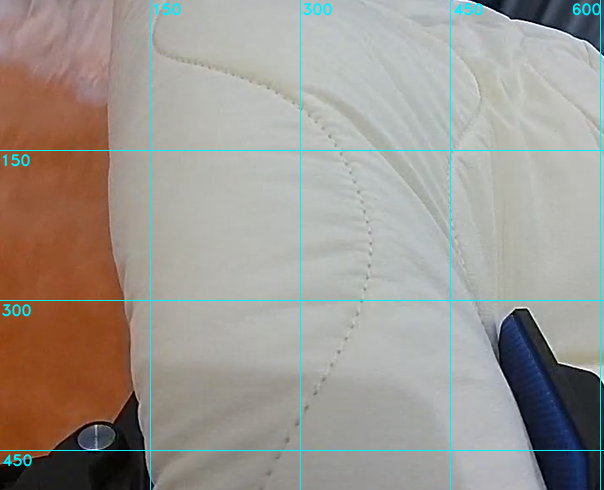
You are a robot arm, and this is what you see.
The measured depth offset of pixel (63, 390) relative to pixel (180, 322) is 0.374 m.
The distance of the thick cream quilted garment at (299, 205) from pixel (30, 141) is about 0.866 m.
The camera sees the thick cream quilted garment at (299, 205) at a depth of 0.096 m.
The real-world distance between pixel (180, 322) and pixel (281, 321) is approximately 0.017 m.
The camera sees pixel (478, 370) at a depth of 0.085 m.
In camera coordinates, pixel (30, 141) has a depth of 0.807 m.
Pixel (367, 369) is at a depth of 0.079 m.
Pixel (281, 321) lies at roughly 0.082 m from the camera.
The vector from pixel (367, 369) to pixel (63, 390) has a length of 0.466 m.
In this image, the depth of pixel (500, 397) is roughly 0.083 m.
